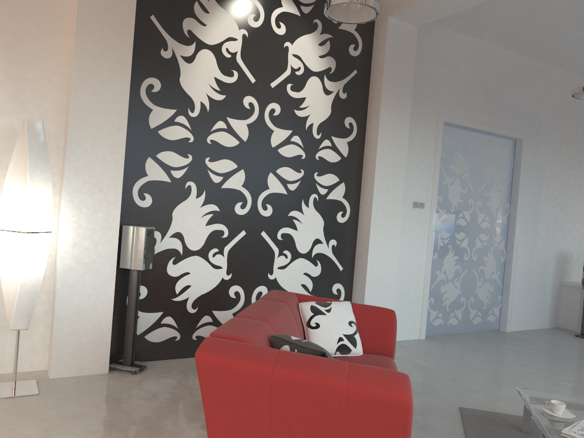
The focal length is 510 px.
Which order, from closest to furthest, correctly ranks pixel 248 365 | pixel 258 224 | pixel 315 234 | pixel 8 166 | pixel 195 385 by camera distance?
pixel 248 365, pixel 8 166, pixel 195 385, pixel 258 224, pixel 315 234

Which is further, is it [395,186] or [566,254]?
[566,254]

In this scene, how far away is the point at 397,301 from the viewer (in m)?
5.51

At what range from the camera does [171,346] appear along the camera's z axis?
13.9 feet

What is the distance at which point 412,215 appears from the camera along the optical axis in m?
5.56

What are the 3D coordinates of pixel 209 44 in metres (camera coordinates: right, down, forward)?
(-0.70, -1.47, 4.26)

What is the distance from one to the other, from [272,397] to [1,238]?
7.18ft

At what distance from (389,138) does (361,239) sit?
3.43 feet

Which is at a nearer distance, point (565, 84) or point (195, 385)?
point (195, 385)

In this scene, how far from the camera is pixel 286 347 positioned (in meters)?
2.43

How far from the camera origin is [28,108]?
3604 millimetres

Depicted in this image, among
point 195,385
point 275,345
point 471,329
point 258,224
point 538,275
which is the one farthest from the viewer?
point 538,275

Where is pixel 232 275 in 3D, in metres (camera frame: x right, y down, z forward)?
(-0.52, 0.50, 4.49)

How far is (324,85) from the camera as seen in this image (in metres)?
4.87

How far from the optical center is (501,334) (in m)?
6.30

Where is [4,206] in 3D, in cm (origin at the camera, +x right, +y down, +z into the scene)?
(-183, -8, 323)

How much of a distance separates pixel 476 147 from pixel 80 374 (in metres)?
4.94

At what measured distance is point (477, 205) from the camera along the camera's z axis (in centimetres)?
621

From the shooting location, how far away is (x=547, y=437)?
2.55 metres

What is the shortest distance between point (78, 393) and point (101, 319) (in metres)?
0.56

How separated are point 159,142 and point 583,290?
5596 mm

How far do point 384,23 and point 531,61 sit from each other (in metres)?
2.59
